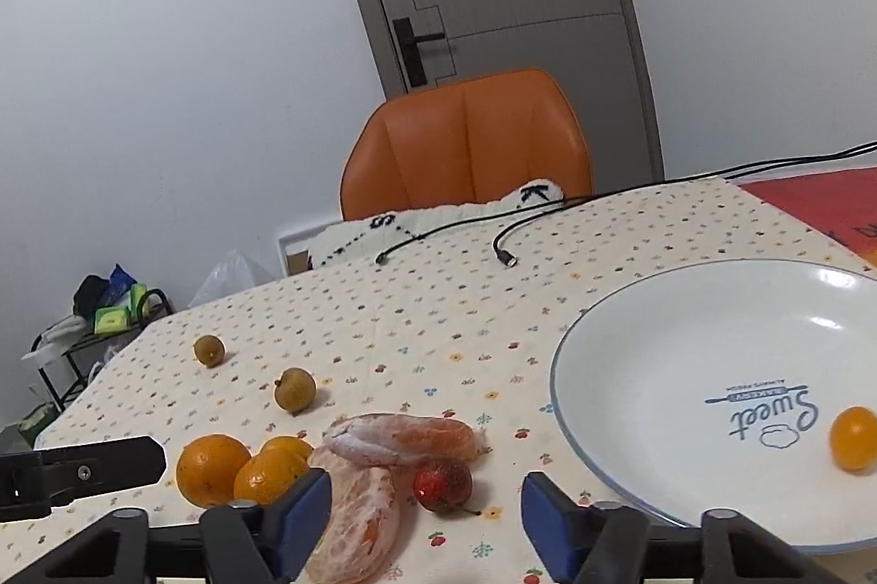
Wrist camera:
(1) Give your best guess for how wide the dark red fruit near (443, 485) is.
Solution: About 2.5 cm.
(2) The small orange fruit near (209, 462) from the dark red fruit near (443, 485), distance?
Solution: About 12.1 cm.
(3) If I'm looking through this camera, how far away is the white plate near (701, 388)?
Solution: About 24.2 cm.
